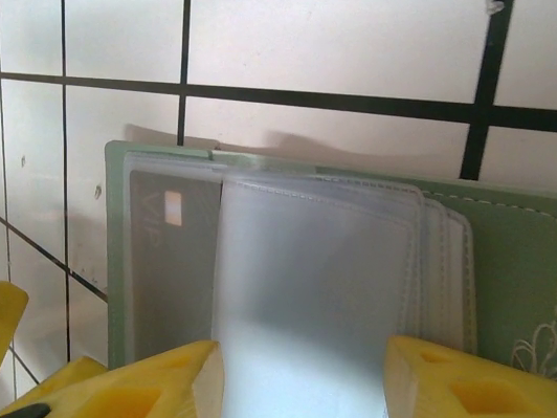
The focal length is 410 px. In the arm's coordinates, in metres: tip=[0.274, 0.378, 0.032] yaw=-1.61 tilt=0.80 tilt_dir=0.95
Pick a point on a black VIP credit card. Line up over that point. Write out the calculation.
Black VIP credit card: at (174, 209)
Going straight down, the gripper lands at: (329, 346)
Offset right in the picture ~ -0.065 m
Offset up in the picture ~ 0.031 m
Picture right, in the arm's axes = (cos(yaw), sin(yaw)) = (cos(-1.61), sin(-1.61)) = (-0.039, -0.999)
Picture up, in the arm's axes = (-sin(yaw), cos(yaw)) = (0.999, -0.039)
Move = offset right * picture right + offset up * picture up = -0.065 * (-0.039, -0.999) + 0.031 * (0.999, -0.039) = (0.034, 0.064) m
Goal = tip + move = (0.274, 0.378) + (0.034, 0.064) = (0.308, 0.442) m
Length of the move = sqrt(0.034**2 + 0.064**2) = 0.072 m
Already lined up (within 0.02 m)? 0.072 >= 0.02, so no
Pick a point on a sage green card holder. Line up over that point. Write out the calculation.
Sage green card holder: at (530, 234)
Going straight down, the gripper lands at: (329, 346)
Offset right in the picture ~ 0.041 m
Offset up in the picture ~ 0.029 m
Picture right, in the arm's axes = (cos(yaw), sin(yaw)) = (cos(-1.61), sin(-1.61)) = (-0.039, -0.999)
Picture up, in the arm's axes = (-sin(yaw), cos(yaw)) = (0.999, -0.039)
Move = offset right * picture right + offset up * picture up = 0.041 * (-0.039, -0.999) + 0.029 * (0.999, -0.039) = (0.027, -0.042) m
Goal = tip + move = (0.274, 0.378) + (0.027, -0.042) = (0.301, 0.336) m
Length of the move = sqrt(0.027**2 + (-0.042)**2) = 0.050 m
Already lined up (within 0.02 m)? 0.050 >= 0.02, so no
